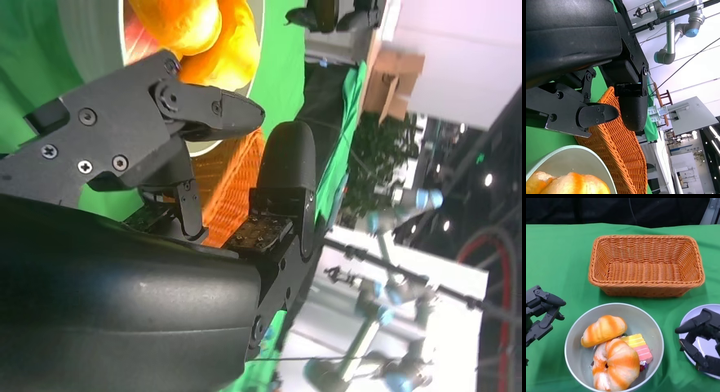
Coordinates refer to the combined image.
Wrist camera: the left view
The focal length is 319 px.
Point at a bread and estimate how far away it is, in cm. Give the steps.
Location: (195, 32)
Opposite edges: (145, 29), (220, 29)
Span in the image = 220 - 145 = 75 px
True span: about 5.4 cm
Depth = focal length * true span / span in the image = 319 * 5.4 / 75 = 23.0 cm
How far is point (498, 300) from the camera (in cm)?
396.3
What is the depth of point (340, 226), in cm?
202.3
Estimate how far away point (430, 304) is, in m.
1.57
